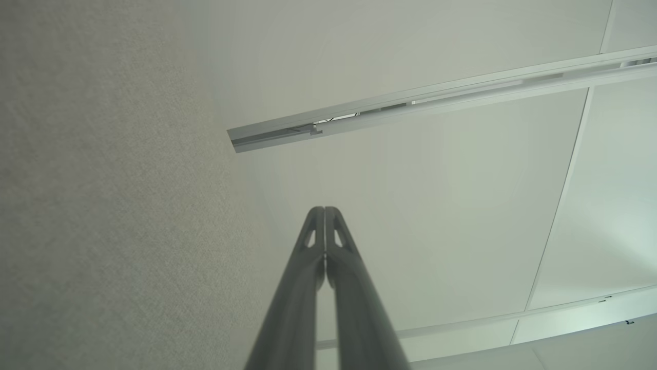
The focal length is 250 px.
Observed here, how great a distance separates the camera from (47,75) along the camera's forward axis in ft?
0.42

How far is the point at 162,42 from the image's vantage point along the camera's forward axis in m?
0.24

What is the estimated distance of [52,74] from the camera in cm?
12.9

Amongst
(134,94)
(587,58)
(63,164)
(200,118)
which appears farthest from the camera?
(587,58)

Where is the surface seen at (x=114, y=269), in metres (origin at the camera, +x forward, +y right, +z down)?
(0.146, -0.126, 0.053)

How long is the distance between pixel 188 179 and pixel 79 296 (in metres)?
0.13

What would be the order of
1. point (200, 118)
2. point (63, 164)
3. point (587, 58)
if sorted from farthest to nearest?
point (587, 58) > point (200, 118) > point (63, 164)

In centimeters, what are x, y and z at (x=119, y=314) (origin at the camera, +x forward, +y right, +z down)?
(14.4, -12.2, 8.0)

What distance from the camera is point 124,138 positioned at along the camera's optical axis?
17.2cm

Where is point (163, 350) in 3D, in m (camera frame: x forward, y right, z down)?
(0.169, -0.112, 0.118)

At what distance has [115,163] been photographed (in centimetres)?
16.1

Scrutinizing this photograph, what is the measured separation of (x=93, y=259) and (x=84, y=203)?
3.1 cm

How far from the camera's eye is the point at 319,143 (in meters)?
0.63

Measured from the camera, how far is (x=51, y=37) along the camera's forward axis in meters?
0.13

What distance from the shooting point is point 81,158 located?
139 millimetres

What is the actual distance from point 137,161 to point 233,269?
0.517ft

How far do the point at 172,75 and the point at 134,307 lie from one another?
0.689 ft

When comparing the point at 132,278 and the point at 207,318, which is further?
the point at 207,318

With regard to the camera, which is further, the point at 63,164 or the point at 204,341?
the point at 204,341

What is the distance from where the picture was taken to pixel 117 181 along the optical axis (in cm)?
16.0

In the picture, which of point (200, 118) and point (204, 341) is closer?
point (204, 341)

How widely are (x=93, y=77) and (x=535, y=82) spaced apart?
0.74 metres

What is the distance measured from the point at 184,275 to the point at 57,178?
0.11 meters
